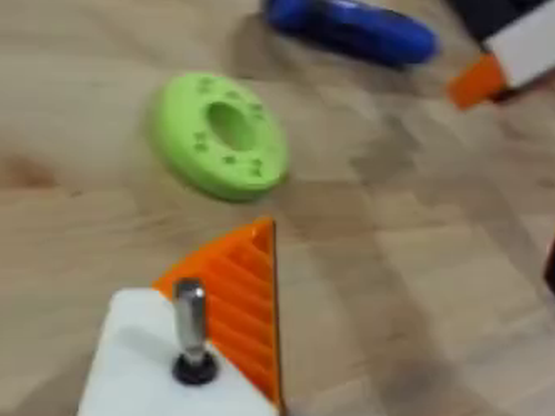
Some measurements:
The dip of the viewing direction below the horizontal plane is 40 degrees.
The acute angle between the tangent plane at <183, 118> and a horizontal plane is 6 degrees.
